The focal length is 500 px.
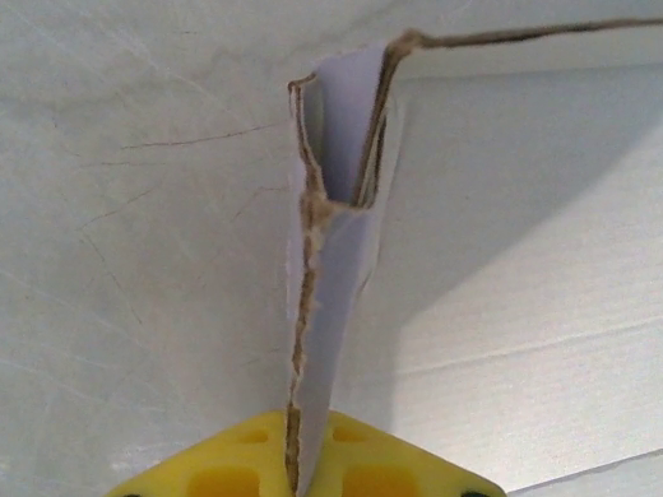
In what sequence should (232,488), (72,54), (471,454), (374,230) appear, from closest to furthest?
(232,488), (72,54), (374,230), (471,454)

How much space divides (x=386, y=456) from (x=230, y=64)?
0.292ft

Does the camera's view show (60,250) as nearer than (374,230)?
Yes

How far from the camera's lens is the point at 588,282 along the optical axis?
157mm

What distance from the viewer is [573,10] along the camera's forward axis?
139 millimetres

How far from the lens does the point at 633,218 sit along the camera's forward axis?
0.158 meters

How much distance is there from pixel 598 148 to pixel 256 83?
0.330ft

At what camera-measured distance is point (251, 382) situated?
0.130 m

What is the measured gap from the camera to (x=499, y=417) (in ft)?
0.514

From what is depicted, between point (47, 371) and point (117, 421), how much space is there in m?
0.021

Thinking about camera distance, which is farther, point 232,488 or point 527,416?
point 527,416

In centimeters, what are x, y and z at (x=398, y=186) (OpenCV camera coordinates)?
(1.7, -1.6, 13.2)

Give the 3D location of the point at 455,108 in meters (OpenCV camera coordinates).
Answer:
(0.032, -0.036, 0.133)

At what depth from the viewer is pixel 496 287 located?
14.8cm

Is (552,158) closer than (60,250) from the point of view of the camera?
No

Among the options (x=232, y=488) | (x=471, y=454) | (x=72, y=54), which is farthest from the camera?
(x=471, y=454)

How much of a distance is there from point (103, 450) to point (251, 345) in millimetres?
45

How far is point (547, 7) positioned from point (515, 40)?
0.013 metres

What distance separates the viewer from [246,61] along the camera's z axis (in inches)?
4.52

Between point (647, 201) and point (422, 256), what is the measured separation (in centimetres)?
7.6

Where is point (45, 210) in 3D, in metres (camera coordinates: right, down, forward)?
(-0.064, -0.008, 0.107)

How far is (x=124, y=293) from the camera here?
0.380 ft

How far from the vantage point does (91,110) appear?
4.19 inches
